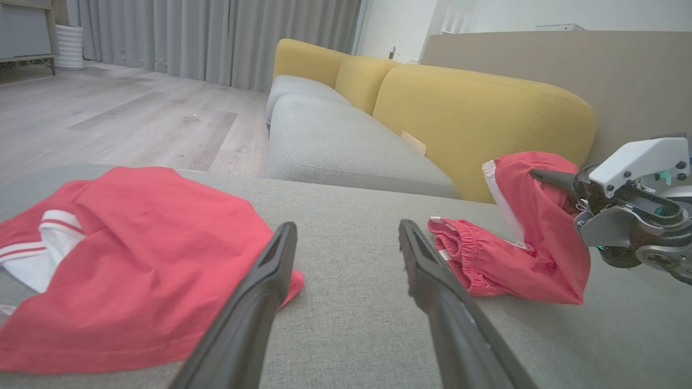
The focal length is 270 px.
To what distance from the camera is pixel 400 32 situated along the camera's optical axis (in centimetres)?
208.8

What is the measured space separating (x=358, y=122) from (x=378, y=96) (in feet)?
2.053

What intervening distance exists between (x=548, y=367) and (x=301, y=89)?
1899 millimetres

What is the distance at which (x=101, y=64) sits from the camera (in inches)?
108.06

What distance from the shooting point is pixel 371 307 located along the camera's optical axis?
0.824 feet

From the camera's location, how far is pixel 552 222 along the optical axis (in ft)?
0.894

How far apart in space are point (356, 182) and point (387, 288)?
17.82 inches

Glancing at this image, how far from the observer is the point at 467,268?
0.294m

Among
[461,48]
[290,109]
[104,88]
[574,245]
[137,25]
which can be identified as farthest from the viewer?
[137,25]

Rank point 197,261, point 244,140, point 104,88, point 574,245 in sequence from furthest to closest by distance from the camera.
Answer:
point 104,88 → point 244,140 → point 574,245 → point 197,261

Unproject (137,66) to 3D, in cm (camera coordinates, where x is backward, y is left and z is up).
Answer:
(-296.2, 242.6, 163.4)

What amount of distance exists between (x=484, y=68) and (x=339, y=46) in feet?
8.697

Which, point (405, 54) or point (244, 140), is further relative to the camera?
point (405, 54)

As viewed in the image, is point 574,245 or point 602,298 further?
point 602,298

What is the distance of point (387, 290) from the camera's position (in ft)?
0.902

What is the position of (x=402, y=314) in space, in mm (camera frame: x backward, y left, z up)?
(-254, -54, -105)

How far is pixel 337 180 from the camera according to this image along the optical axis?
2.254ft

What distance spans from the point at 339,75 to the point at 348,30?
1165mm

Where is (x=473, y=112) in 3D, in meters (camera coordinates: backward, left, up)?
(-0.856, -0.417, 0.307)

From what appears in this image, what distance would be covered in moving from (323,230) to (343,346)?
15.2cm

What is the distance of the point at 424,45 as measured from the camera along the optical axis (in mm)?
1749

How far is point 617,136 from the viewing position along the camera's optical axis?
2.370 ft

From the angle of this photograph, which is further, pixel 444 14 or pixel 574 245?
pixel 444 14
